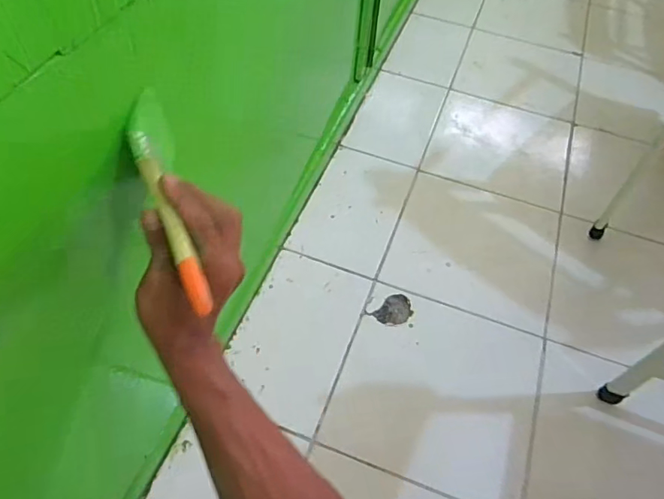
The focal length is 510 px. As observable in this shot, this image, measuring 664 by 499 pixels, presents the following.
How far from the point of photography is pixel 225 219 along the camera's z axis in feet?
1.374

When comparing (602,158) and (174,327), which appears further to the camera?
(602,158)

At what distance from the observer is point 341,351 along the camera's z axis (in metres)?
0.828

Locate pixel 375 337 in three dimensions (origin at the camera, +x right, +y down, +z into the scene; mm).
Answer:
(72, 147, 848)

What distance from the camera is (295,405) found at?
77.2cm

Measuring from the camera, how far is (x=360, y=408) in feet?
2.535

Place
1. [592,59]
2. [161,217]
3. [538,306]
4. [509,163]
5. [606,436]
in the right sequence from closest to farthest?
1. [161,217]
2. [606,436]
3. [538,306]
4. [509,163]
5. [592,59]

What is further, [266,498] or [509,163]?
[509,163]

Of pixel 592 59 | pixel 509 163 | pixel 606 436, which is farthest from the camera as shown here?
pixel 592 59

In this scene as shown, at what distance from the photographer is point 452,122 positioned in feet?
3.956

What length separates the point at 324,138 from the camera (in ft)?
3.431

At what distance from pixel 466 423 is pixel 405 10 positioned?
3.702 feet

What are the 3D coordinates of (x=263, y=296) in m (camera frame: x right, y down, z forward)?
(-0.118, 0.080, 0.874)

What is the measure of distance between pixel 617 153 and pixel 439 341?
2.120 ft

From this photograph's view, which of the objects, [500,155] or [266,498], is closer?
[266,498]

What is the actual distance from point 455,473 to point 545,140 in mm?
780

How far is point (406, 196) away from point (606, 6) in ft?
4.046

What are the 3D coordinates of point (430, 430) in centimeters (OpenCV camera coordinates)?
(14.5, 26.8, 75.6)

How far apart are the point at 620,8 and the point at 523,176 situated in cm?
99.5

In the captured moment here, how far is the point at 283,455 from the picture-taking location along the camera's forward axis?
415mm

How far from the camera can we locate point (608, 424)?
82.8 cm

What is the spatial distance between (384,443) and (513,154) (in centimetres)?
72.7

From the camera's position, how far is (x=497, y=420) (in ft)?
2.470
